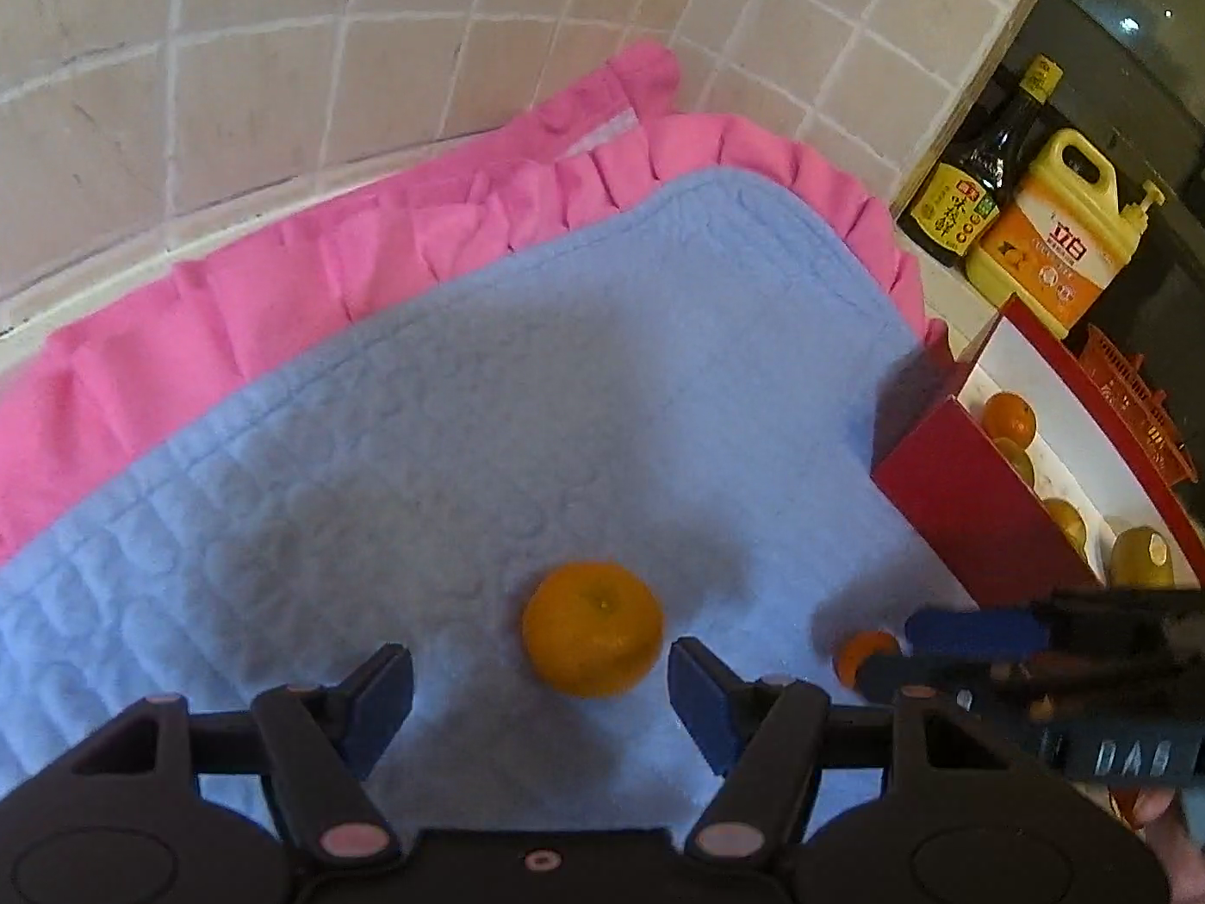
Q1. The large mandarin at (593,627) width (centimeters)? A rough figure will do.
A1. About 4 cm.

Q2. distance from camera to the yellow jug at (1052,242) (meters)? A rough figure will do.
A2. About 0.45 m.

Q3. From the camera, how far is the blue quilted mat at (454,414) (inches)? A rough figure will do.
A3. About 9 in.

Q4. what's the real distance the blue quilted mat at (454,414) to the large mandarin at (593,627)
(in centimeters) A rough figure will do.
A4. About 10 cm.

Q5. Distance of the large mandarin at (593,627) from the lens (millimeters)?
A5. About 165 mm.

